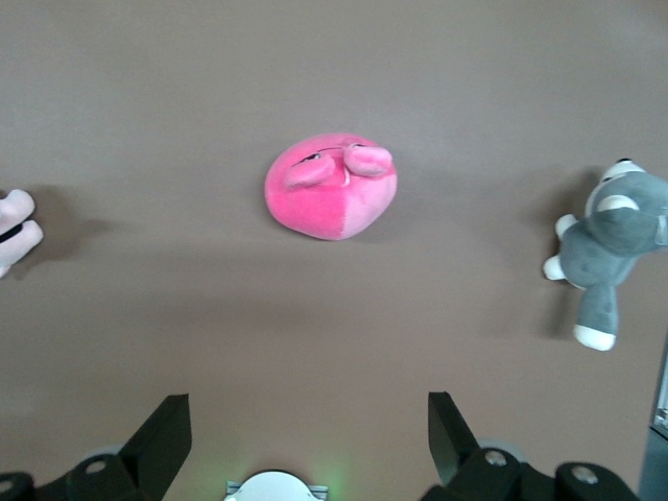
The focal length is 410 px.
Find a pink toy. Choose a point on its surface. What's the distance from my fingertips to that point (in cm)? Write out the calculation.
Where the fingertips would meet: at (309, 399), depth ≈ 16.4 cm
Pink toy: at (330, 185), depth ≈ 51.1 cm
Forward = object depth - fingertip depth = 51.1 - 16.4 = 34.7 cm
Right of the fingertips ≈ 0.3 cm
Down from the fingertips ≈ -14.4 cm
Straight-line distance = sqrt(forward^2 + right^2 + down^2) = sqrt(34.7^2 + 0.3^2 + (-14.4)^2) = 37.6 cm
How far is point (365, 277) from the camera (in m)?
0.679
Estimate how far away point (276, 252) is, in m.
0.670
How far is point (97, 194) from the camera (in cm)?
64.9
